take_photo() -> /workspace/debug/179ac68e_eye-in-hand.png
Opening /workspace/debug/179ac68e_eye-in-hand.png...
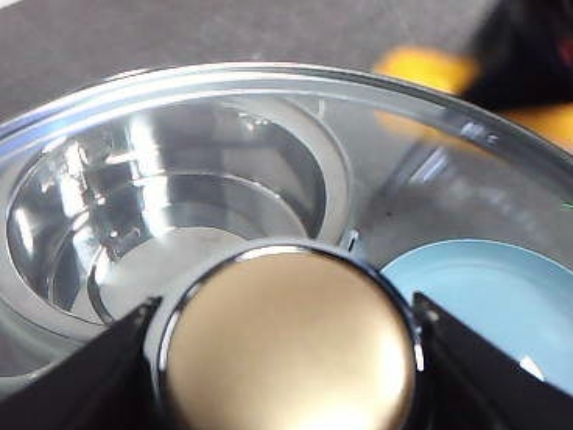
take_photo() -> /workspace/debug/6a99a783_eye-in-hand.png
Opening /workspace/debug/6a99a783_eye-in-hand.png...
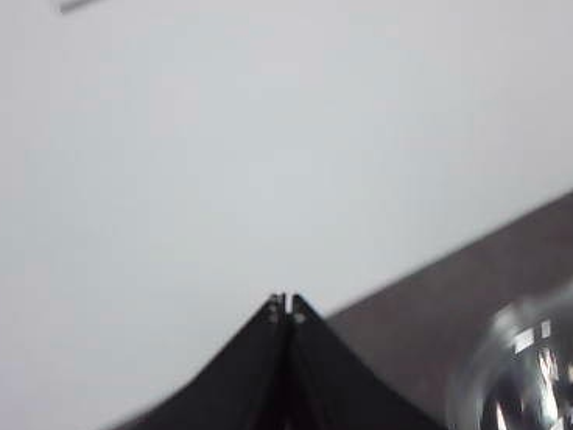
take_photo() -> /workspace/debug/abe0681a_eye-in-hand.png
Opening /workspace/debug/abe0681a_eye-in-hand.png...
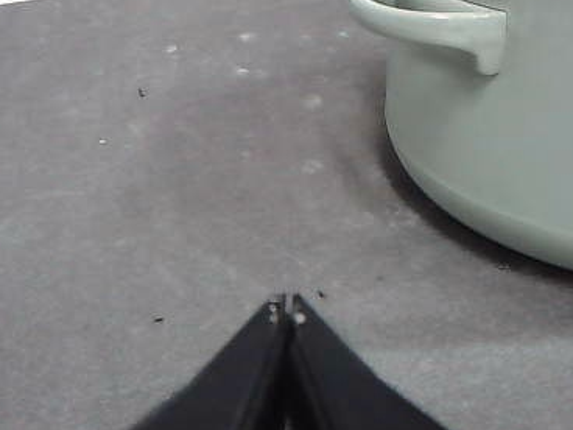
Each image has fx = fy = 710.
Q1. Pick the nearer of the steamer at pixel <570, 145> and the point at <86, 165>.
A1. The steamer at pixel <570, 145>.

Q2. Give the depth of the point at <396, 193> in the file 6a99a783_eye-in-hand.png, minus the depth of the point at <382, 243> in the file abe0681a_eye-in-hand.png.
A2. 56 cm.

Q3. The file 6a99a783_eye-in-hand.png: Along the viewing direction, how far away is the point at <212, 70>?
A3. Around 80 cm.

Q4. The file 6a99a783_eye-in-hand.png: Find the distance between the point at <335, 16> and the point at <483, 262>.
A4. Around 37 cm.

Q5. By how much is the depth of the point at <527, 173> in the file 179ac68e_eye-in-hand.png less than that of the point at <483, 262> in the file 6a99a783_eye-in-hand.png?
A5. 74 cm.

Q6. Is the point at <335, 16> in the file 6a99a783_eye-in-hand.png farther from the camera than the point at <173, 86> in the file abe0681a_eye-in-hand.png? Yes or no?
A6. Yes.

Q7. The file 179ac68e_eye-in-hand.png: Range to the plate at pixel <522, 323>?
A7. Around 52 cm.

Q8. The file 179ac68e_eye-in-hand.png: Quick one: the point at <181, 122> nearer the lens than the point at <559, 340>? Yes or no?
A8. Yes.

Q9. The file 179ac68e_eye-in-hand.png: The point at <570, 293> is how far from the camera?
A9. Around 53 cm.

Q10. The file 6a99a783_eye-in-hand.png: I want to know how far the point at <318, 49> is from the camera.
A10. Around 82 cm.

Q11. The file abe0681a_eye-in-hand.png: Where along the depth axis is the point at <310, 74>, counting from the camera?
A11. Around 51 cm.

